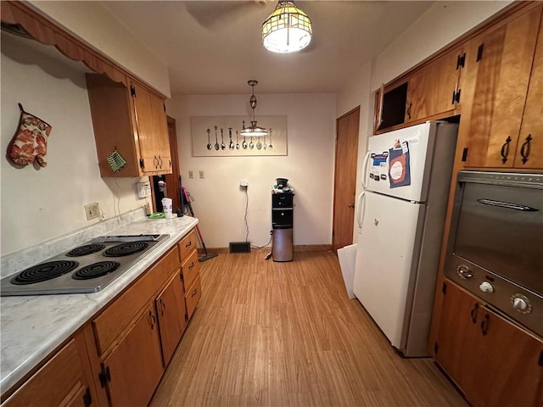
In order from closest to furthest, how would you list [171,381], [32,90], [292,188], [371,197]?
[32,90] < [171,381] < [371,197] < [292,188]

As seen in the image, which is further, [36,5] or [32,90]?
[32,90]

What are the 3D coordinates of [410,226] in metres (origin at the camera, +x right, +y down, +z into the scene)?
(0.91, 0.15, 1.46)

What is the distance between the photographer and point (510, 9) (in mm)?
1049

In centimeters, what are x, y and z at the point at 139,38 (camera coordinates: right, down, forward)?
(-103, -129, 174)

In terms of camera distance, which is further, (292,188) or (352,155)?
(292,188)

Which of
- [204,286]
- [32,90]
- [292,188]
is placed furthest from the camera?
[292,188]

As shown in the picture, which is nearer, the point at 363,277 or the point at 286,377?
the point at 286,377

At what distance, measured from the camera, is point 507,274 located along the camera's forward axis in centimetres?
106

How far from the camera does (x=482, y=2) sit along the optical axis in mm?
1144

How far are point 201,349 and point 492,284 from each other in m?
1.94

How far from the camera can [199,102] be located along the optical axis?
3275 millimetres

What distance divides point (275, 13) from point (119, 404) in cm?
211

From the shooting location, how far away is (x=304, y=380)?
1503 millimetres

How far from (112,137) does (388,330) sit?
257cm

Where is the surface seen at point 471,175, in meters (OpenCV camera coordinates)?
(1.09, -0.16, 1.21)

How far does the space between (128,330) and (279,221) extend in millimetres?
2316

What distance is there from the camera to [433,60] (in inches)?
60.7

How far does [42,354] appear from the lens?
0.66 metres

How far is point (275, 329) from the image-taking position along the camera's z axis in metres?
1.96

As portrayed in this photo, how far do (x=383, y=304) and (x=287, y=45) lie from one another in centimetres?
199

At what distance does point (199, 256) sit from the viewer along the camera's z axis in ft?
11.5

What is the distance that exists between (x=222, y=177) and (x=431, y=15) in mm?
2822
